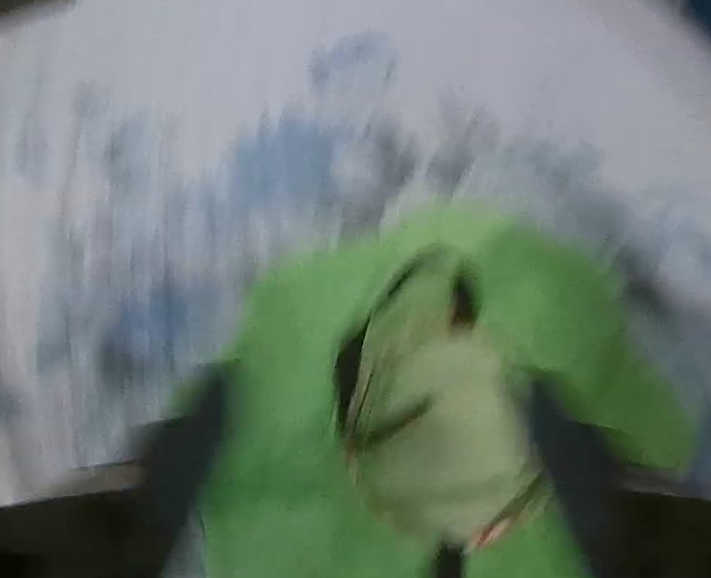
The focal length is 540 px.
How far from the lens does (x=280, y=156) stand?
1.032 ft

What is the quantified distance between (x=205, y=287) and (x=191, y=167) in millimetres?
86

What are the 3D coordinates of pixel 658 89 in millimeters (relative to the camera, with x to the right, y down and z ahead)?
(239, -152, 353)

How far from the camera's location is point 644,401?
8.81 inches

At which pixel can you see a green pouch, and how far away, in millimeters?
(427,431), 220 millimeters

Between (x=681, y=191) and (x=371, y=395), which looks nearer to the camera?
(x=371, y=395)

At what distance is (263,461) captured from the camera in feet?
0.713

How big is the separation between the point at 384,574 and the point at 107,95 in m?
0.354

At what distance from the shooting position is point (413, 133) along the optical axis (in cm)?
32.4

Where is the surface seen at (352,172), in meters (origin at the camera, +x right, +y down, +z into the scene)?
(-0.002, -0.067, 0.308)

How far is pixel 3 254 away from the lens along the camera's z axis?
0.911ft

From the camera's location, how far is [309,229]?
288 mm

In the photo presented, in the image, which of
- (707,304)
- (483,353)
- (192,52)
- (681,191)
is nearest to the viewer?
(483,353)

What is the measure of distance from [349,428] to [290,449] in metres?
0.026

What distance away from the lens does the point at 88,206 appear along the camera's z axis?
0.295m

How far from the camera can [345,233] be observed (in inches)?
11.25

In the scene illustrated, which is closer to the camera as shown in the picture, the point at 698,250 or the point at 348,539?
the point at 348,539

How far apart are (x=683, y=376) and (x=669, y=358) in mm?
13
